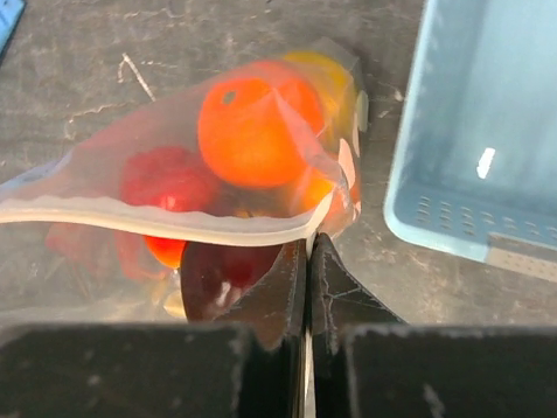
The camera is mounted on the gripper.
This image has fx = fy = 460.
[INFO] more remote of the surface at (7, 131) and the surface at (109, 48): the surface at (7, 131)
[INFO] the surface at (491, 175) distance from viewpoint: 0.323 m
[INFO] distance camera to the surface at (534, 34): 0.290 m
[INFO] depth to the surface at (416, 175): 0.340 m
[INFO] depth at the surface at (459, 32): 0.303 m
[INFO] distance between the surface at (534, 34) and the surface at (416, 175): 0.126 m
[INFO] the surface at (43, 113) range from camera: 0.448 m
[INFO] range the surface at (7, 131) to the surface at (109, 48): 0.149 m
